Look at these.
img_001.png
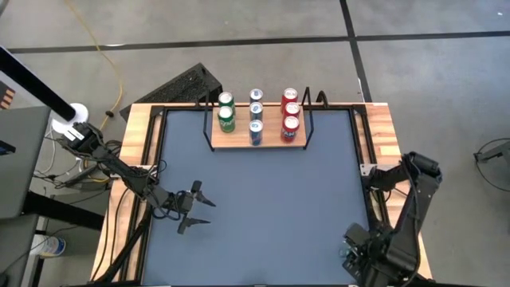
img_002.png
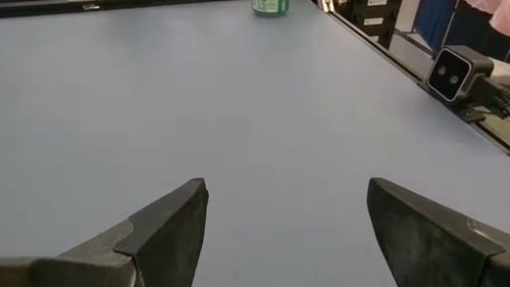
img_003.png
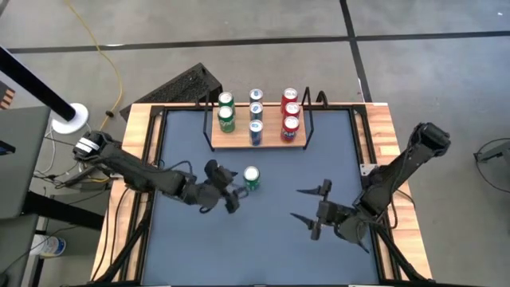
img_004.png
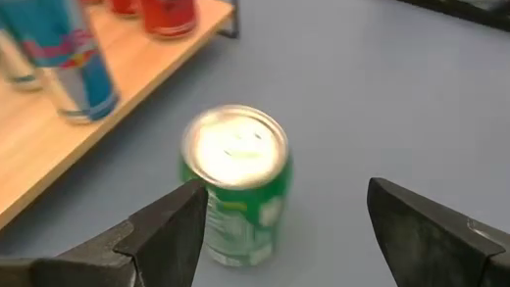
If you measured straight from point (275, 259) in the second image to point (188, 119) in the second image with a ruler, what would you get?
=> Approx. 17.7 cm
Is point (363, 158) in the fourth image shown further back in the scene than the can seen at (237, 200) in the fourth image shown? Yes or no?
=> Yes
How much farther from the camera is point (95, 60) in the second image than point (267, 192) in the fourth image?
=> 26.0 cm
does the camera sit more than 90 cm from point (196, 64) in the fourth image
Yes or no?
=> No
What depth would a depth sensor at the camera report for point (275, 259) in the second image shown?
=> Approx. 20.0 cm
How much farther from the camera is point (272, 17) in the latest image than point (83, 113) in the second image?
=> 14.8 cm
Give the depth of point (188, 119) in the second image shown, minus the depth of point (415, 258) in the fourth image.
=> 24.4 cm
